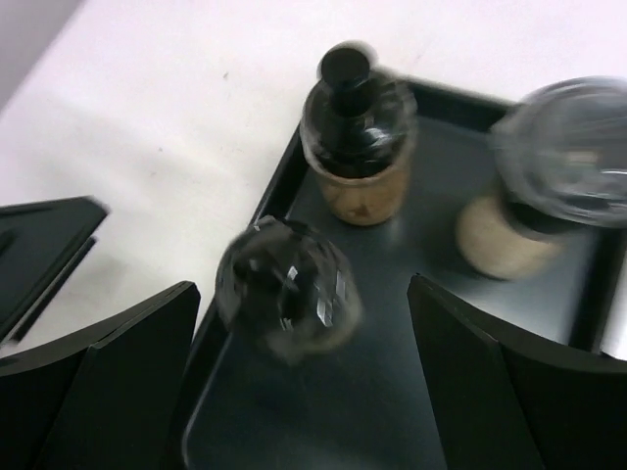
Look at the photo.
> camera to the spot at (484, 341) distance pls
3.3 in, roughly.
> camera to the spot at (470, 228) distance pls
9.6 in, roughly.
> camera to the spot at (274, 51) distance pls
13.9 in, roughly.
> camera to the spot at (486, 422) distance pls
3.2 in, roughly.
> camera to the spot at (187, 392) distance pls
10.5 in, roughly.
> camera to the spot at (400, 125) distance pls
7.7 in, roughly.
